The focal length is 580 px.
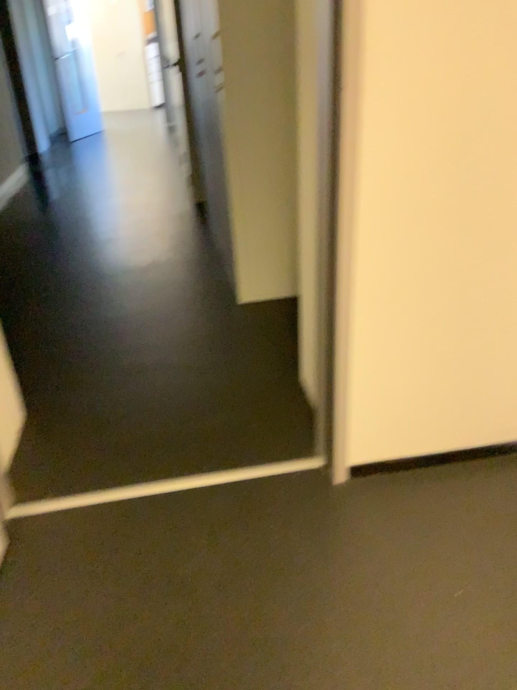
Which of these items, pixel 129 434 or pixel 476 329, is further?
pixel 129 434

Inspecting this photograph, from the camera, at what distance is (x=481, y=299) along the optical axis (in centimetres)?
148

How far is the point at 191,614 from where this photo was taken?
1299 mm

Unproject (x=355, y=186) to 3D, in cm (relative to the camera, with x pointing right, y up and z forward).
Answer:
(22, 33, 127)

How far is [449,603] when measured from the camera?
129cm

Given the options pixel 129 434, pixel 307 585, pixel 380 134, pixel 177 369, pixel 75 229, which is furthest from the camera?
pixel 75 229

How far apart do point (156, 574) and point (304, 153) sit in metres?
1.19

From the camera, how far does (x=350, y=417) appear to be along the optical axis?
1562 mm

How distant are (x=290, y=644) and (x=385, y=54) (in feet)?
4.07

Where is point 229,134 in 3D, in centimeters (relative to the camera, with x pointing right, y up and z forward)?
(-12, 85, 242)

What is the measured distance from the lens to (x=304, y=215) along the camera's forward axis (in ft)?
5.42

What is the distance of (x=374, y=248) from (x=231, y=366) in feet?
3.45

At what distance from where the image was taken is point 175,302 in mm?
2865

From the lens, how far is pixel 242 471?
171 centimetres

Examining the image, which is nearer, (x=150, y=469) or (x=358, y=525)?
(x=358, y=525)

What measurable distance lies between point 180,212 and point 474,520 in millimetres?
3298

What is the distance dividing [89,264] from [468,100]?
2.66 meters

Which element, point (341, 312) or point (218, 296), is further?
point (218, 296)

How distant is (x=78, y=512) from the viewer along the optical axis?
1.59 m

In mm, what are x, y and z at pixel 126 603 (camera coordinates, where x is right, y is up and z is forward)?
(-302, -614, 1329)

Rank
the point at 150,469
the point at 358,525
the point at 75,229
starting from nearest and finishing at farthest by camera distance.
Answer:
the point at 358,525 → the point at 150,469 → the point at 75,229

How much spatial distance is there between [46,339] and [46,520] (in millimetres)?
1189

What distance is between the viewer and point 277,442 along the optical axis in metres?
1.82
